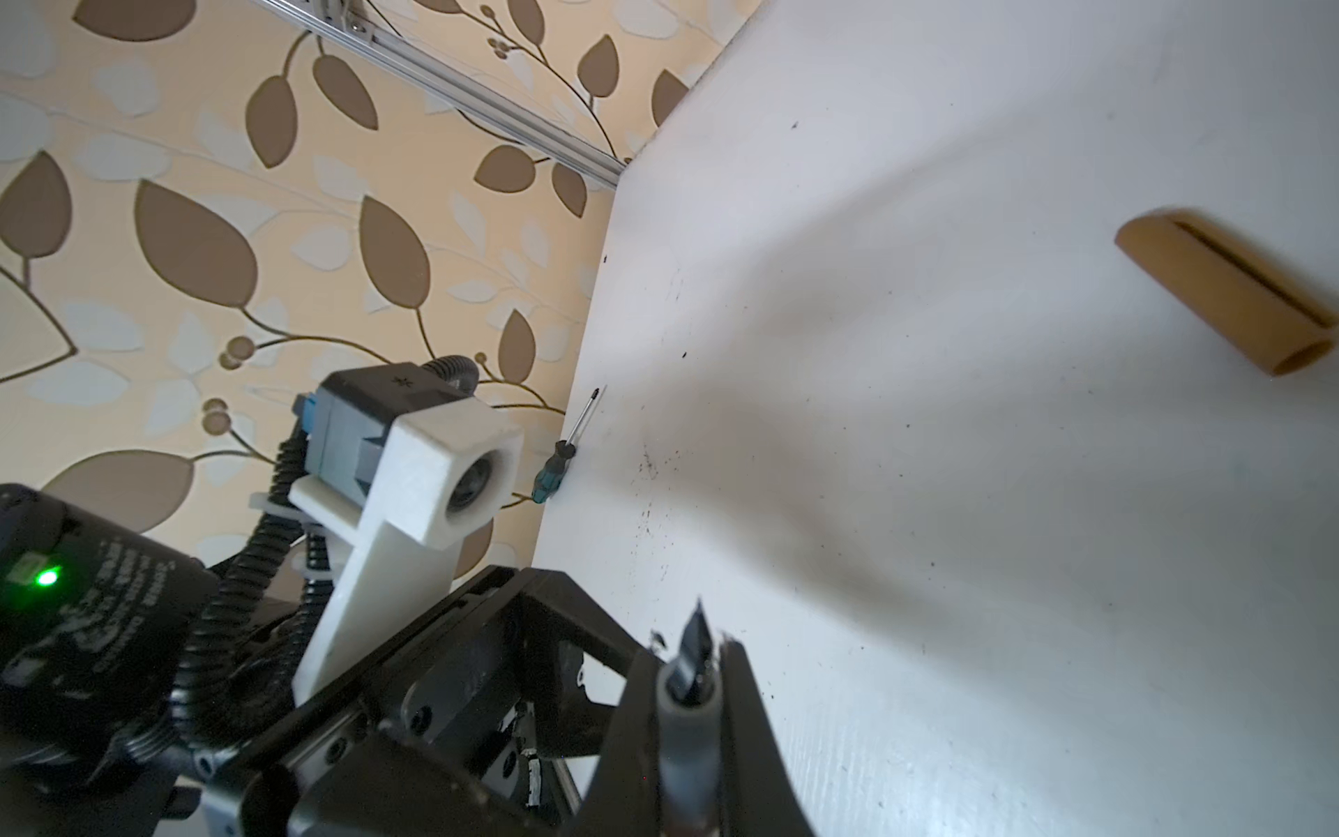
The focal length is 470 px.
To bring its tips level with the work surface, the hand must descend 13 centimeters.
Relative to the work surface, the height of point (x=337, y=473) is 20 centimeters.
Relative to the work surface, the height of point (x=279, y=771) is 20 centimeters.
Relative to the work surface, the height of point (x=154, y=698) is 24 centimeters.
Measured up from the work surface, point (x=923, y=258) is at 0 centimeters.
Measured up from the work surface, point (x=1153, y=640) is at 0 centimeters.
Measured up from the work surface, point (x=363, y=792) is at 18 centimeters.
